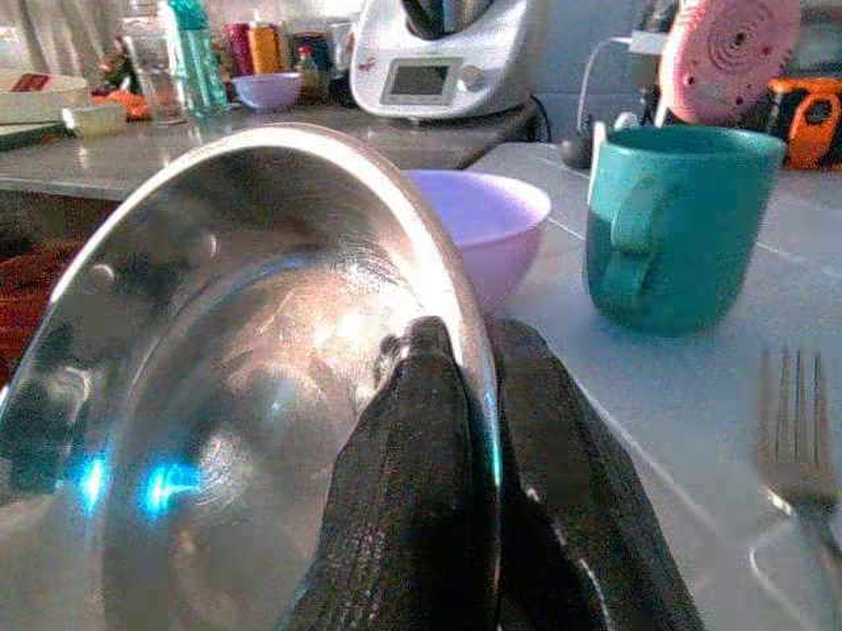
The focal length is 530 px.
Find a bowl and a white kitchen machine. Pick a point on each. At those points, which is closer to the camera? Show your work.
Bowl: at (276, 91), depth ≈ 102.9 cm
White kitchen machine: at (430, 58), depth ≈ 83.4 cm
Depths: 83.4 < 102.9
Closer: white kitchen machine
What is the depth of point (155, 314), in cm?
16.4
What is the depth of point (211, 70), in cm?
98.5
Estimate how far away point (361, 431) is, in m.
0.070
